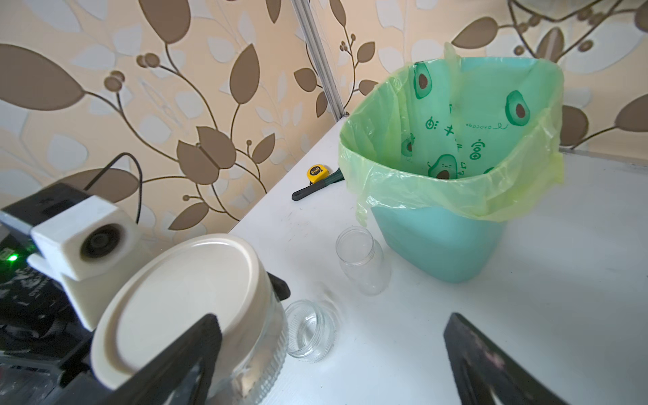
[request] From where this photo was taken, how far away is the flat beige lid seen at 182,300? Report lengths in m. Leave out the unit.
[reply] 0.123
[request] Estimate the distance from the camera to the point at 367,326. Report lengths in m. Leave out the unit.
[reply] 0.396
[request] Between the point at 226,122 and the flat beige lid seen at 182,300, how far is it? Report lengths in m. Leave out the unit.
[reply] 0.632
[request] Estimate the camera's range to the point at 165,212. Report lengths in m. Leave out the unit.
[reply] 0.626
[request] Of the point at 141,273 and the point at 483,182, which is a longer way from the camera?
[reply] point at 483,182
[request] How far off is the point at 337,335 from whoever took this picture? Report lengths in m. Leave out the unit.
[reply] 0.405
[request] Is it the point at 319,114 or the point at 226,122 that's closer to the camera?
[reply] point at 226,122
